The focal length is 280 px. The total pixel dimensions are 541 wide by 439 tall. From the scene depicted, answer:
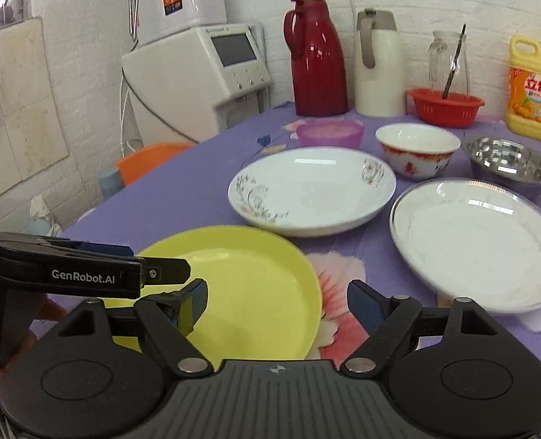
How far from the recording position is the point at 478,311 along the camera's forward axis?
0.071 metres

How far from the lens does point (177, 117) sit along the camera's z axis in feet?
2.624

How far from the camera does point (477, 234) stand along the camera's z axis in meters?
0.221

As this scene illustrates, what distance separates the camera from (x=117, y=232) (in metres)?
0.323

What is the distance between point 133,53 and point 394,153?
0.868 metres

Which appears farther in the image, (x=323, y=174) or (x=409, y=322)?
(x=323, y=174)

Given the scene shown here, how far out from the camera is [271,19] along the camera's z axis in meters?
0.711

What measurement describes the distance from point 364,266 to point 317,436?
0.656 ft

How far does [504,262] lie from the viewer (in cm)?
18.7

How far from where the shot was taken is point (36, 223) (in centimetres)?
61.8

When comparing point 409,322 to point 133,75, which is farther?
point 133,75

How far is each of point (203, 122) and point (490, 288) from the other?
76.8 cm

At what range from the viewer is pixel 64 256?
0.358ft

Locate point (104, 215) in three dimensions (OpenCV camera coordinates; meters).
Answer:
(-0.240, -0.004, 0.363)

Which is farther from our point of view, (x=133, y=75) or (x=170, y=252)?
(x=133, y=75)

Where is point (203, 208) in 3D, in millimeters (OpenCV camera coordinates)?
(-81, -12, 337)

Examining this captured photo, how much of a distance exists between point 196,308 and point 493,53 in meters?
0.808

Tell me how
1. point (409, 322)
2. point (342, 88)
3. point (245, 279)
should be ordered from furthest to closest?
point (342, 88) → point (245, 279) → point (409, 322)

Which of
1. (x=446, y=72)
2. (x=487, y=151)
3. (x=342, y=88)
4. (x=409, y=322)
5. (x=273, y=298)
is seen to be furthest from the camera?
(x=342, y=88)

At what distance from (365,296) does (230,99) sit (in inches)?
26.99

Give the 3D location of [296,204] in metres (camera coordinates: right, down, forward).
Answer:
(0.028, -0.017, 0.312)

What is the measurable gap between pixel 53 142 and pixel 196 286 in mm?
947

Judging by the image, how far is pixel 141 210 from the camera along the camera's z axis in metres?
0.359
